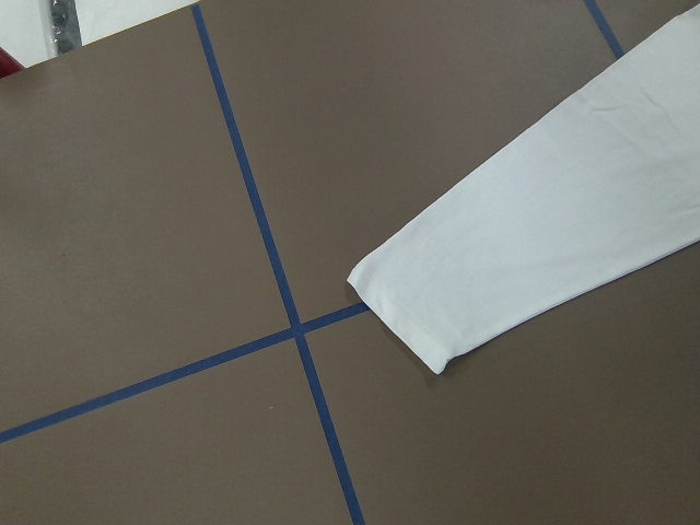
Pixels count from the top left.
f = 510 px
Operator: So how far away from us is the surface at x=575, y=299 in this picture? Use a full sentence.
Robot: From the lens, the surface at x=575, y=299 is about 18.6 in away.
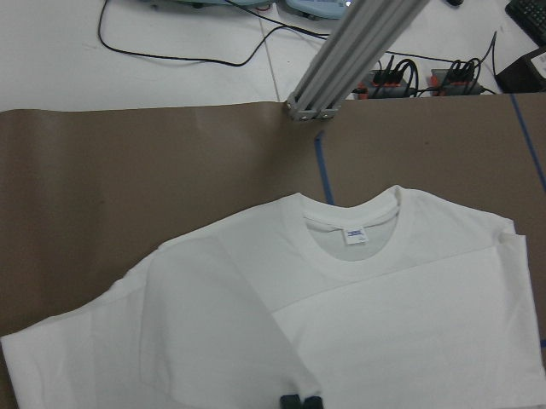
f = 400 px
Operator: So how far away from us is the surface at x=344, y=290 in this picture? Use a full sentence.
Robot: From the lens, the surface at x=344, y=290 is about 19.4 in away.
